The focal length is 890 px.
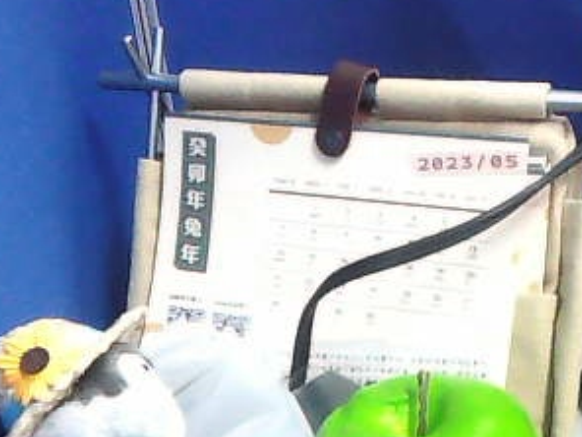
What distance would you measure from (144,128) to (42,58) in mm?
138

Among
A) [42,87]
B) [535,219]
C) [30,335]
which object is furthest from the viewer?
[42,87]

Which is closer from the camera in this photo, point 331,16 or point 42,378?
point 42,378

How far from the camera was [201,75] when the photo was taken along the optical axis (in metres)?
0.400

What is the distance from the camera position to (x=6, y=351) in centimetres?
30.2

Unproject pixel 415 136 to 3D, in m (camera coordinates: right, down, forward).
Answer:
(0.050, -0.033, 0.358)

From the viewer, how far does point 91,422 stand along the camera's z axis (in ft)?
0.948

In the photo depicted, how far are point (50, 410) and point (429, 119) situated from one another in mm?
181

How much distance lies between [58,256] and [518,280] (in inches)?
7.44

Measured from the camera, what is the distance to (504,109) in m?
0.345

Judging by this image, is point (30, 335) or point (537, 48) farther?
point (537, 48)

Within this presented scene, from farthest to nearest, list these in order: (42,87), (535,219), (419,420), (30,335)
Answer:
1. (42,87)
2. (535,219)
3. (30,335)
4. (419,420)

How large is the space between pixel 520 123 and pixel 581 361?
9.7 centimetres

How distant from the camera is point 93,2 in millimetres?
457

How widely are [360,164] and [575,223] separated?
90 mm

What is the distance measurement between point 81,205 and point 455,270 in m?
0.173

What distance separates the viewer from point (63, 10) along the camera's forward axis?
0.415 meters

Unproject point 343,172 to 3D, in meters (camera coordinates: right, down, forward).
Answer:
(0.022, -0.019, 0.371)

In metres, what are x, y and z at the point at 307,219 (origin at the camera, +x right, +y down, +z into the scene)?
(0.007, 0.000, 0.377)

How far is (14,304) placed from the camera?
33.8 centimetres

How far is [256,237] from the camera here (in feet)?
1.267

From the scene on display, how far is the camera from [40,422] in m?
0.290

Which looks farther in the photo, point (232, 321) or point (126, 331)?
point (232, 321)
